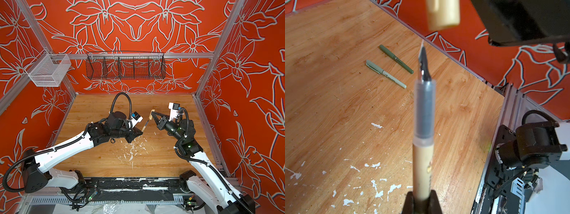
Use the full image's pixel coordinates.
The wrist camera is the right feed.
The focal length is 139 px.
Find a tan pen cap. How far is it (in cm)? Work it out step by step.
Location: (443, 15)
Edge pixels: (427, 15), (460, 14)
Apparent span = sqrt((460 - 427)**2 + (15 - 14)**2) = 33 px
Actual span ~ 1.2 cm
Distance from the camera = focal length * actual span / apparent span = 139 * 1.2 / 33 = 5.1 cm
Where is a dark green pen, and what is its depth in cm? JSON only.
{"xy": [395, 59], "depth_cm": 45.3}
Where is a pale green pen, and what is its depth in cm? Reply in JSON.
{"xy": [386, 73], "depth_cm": 41.6}
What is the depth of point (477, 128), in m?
0.431
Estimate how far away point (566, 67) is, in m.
0.453
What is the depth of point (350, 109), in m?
0.349
